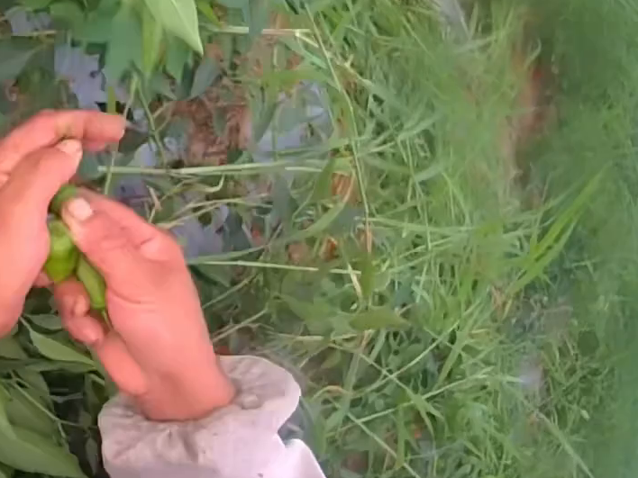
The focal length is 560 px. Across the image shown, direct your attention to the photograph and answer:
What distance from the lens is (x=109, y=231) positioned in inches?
10.82

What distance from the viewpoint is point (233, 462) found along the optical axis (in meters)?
0.296

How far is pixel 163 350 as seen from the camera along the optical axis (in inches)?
11.45

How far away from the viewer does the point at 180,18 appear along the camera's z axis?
20.0 centimetres

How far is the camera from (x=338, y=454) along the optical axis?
703 mm

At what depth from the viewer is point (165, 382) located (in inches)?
11.82

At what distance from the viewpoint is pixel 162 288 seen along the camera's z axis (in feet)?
0.945
